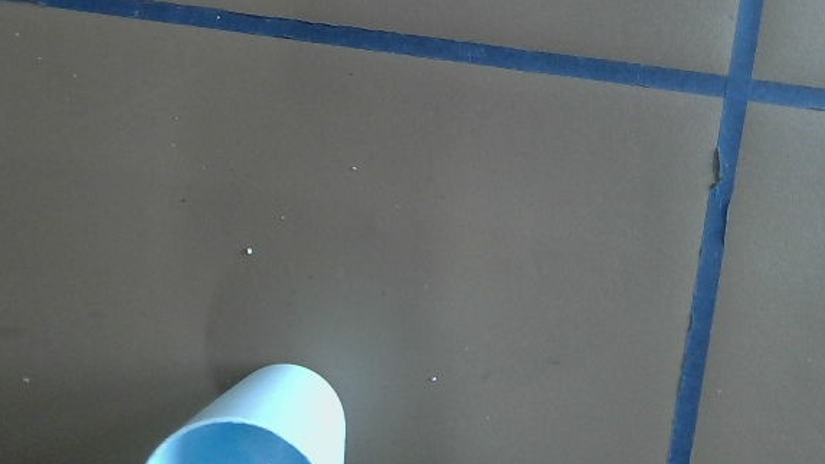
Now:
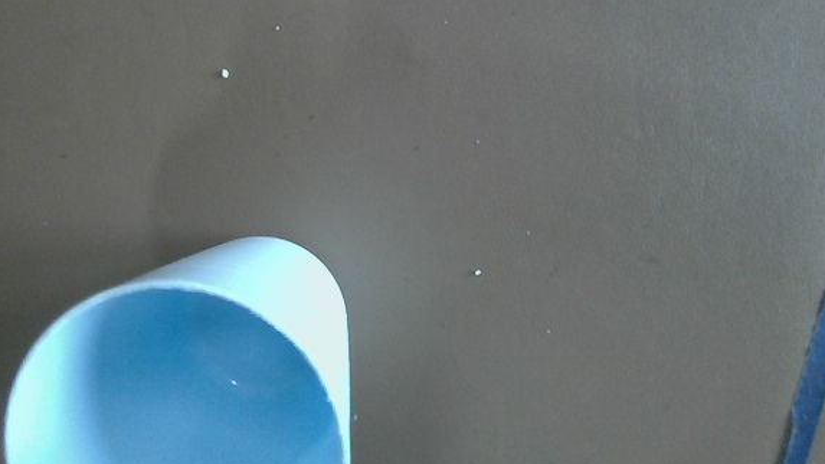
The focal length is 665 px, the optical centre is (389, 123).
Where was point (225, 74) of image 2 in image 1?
[249, 251]
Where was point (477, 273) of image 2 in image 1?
[433, 379]
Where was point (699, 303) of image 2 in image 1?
[592, 391]
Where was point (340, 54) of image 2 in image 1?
[326, 232]
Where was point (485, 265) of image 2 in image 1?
[439, 374]
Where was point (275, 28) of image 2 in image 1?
[281, 217]
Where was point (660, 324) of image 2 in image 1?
[566, 408]
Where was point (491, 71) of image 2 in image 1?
[430, 237]
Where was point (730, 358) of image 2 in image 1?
[619, 429]
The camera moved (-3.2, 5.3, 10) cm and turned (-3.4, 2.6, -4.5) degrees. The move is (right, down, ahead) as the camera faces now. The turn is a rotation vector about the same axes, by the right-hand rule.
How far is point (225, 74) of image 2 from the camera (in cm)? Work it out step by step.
Same point in image 1: (249, 251)
Lens distortion: small
Corrected for the turn = (249, 251) rotated by (3.4, -2.6, 4.5) degrees = (210, 199)
Disparity in y = 199 - 74 = 125 px
Pixels from centre = 199 - 123 = 76 px
Depth = (focal length * move down - pixels from centre * move ahead) / disparity = (665 * 5.3 - 76 * 10) / 125 = (3524.5 - 760) / 125 = 2764.5 / 125 = 22.1 cm
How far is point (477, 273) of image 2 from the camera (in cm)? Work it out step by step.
Same point in image 1: (433, 379)
Lens distortion: small
Corrected for the turn = (433, 379) rotated by (3.4, -2.6, 4.5) degrees = (384, 336)
Disparity in x = 384 - 477 = -93 px
Pixels from centre = 384 - 389 = -5 px
Depth = (focal length * move right - pixels from centre * move ahead) / disparity = (665 * (-3.2) - (-5) * 10) / (-93) = (-2128 - (-50)) / (-93) = -2078 / (-93) = 22.3 cm
